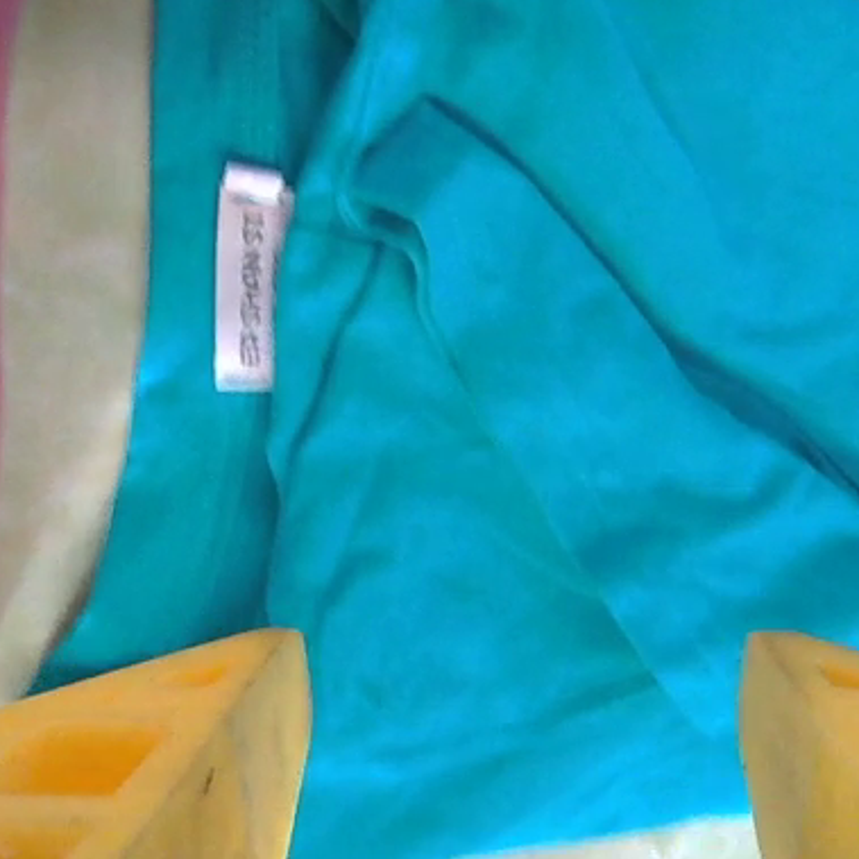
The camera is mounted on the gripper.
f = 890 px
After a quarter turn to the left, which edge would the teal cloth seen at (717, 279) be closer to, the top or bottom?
top

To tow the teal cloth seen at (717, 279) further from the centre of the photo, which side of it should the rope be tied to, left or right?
right

